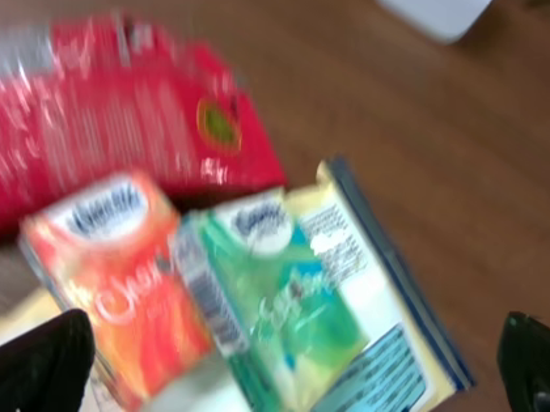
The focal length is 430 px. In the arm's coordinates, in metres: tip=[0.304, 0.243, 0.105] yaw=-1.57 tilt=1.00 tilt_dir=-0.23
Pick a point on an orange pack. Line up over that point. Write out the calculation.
Orange pack: at (94, 247)
Spot straight below the gripper: (238, 361)
Gap right in the picture: about -0.053 m
Gap up in the picture: about 0.035 m
Picture right, in the arm's axes = (cos(yaw), sin(yaw)) = (cos(-1.57), sin(-1.57)) = (0.001, -1.000)
Picture up, in the arm's axes = (-sin(yaw), cos(yaw)) = (1.000, 0.001)
Move = gap right * picture right + gap up * picture up = -0.053 * (0.001, -1.000) + 0.035 * (1.000, 0.001) = (0.035, 0.053) m
New position = tip + move = (0.304, 0.243) + (0.035, 0.053) = (0.339, 0.296) m
Length of the move = sqrt(0.035^2 + 0.053^2) = 0.064 m
Lined up before moving (within 0.02 m)? 0.064 >= 0.02, so no
